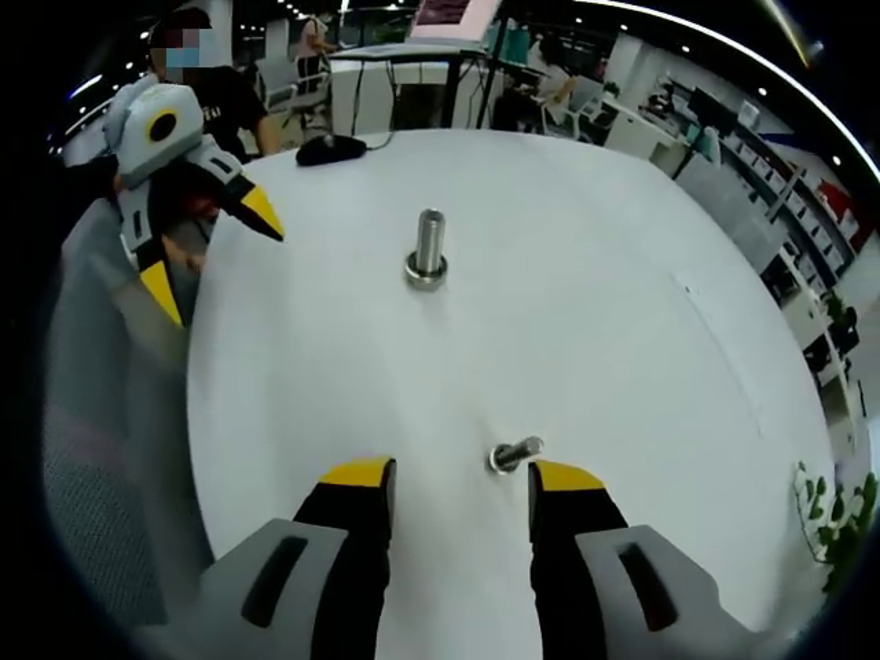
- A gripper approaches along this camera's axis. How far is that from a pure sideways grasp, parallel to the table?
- 57°
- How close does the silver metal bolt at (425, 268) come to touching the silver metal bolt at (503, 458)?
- 13.6 cm
